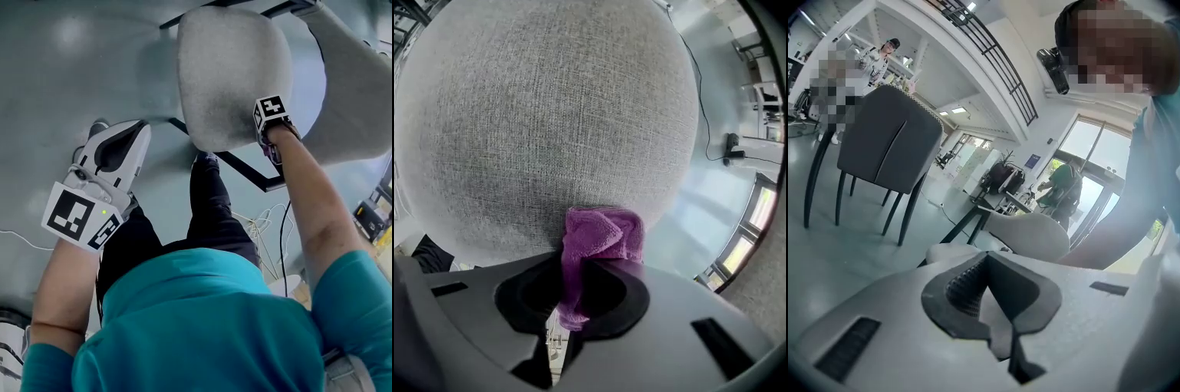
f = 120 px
1. Estimate the camera's range to the surface at column 521, row 169. Roughly is fine.
The camera is 4 inches from the surface at column 521, row 169.
2. Estimate the camera's range to the surface at column 540, row 158. Roughly is fine.
The camera is 4 inches from the surface at column 540, row 158.
3. Estimate the camera's range to the surface at column 633, row 151. Roughly is fine.
The camera is 4 inches from the surface at column 633, row 151.
4. Estimate the camera's range to the surface at column 563, row 129. Roughly is fine.
The camera is 4 inches from the surface at column 563, row 129.
